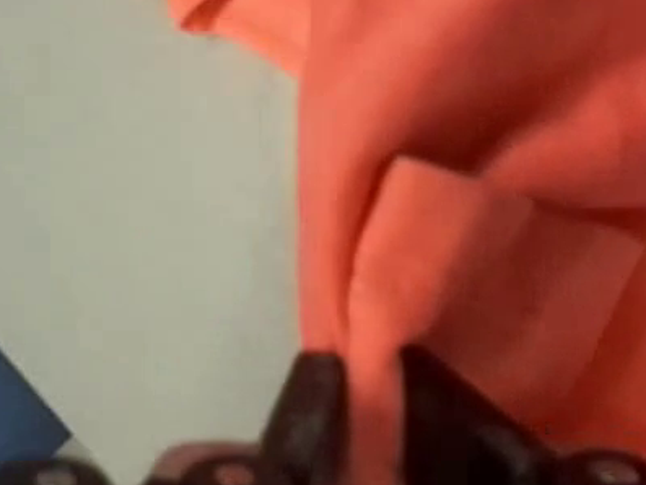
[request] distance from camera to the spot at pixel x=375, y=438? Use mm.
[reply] 183 millimeters
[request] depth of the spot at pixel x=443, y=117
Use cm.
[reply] 18.6 centimeters
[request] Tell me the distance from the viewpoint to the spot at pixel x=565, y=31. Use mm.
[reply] 189 millimeters
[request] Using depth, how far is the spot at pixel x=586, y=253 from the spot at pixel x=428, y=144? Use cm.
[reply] 3.3 centimeters
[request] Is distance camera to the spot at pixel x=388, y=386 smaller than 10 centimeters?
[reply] no
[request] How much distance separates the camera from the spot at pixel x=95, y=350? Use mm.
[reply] 579 millimeters
